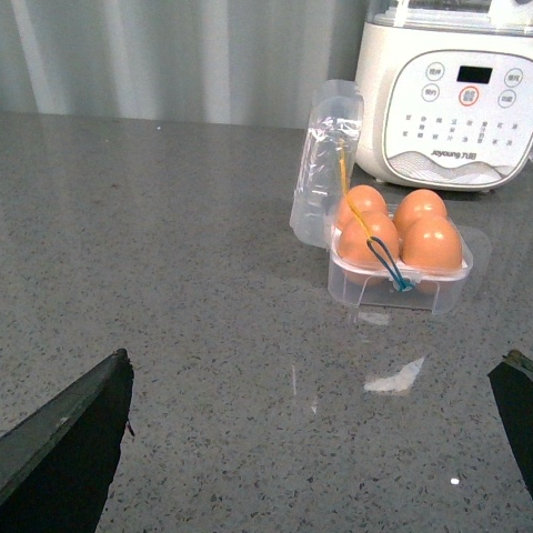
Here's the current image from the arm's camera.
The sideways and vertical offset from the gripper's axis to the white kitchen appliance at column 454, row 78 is 6.6 inches right and 0.8 inches up.
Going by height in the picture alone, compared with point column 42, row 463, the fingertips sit higher.
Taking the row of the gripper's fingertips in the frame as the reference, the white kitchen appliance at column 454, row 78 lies above it.
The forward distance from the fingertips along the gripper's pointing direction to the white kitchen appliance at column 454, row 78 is 15.2 inches.
